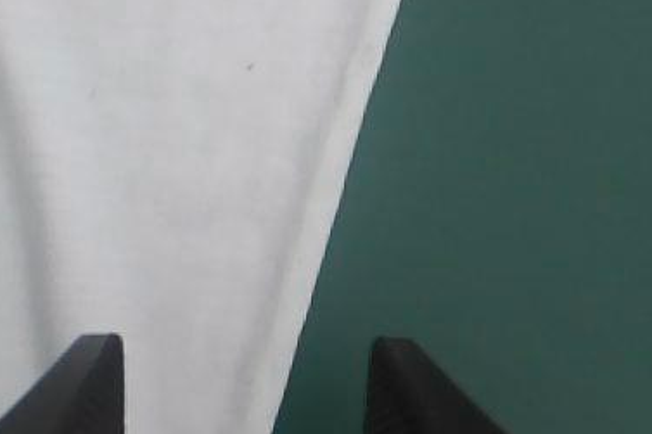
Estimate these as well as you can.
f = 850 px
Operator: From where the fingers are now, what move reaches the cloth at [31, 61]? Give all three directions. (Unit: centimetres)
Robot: left 7.1 centimeters; up 0.6 centimeters; forward 18.1 centimeters
